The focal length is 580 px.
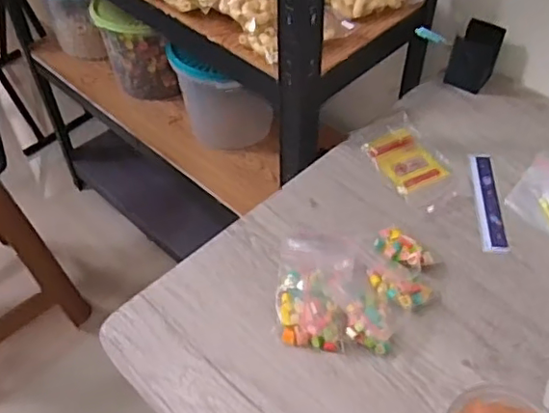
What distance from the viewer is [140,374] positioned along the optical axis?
0.58 m

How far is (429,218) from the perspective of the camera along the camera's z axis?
70.7 cm

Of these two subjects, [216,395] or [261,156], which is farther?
[261,156]

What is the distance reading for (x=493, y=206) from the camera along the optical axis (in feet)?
2.37

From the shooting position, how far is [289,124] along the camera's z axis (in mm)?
779

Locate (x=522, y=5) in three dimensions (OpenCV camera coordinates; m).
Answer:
(0.349, -0.282, 0.817)

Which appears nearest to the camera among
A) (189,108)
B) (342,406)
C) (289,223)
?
(342,406)

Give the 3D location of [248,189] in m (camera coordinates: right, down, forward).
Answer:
(-0.048, -0.032, 1.098)

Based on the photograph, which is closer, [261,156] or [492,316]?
[492,316]

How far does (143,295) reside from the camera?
0.64m

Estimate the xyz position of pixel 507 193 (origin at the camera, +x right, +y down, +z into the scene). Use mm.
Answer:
(294, -16, 734)

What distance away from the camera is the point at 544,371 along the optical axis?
1.931 feet

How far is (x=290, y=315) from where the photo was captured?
0.60m

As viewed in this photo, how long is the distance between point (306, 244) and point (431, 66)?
441mm

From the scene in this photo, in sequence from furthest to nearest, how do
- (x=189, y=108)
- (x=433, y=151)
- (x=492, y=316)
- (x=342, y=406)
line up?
(x=189, y=108) > (x=433, y=151) > (x=492, y=316) > (x=342, y=406)

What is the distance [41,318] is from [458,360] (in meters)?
1.15

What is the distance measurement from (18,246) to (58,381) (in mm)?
442

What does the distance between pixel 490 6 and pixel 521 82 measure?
125mm

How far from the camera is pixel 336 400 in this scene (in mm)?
569

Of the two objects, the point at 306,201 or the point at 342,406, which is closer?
the point at 342,406

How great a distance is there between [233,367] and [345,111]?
75.8cm

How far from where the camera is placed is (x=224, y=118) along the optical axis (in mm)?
1135

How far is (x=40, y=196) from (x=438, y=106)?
1.92 meters
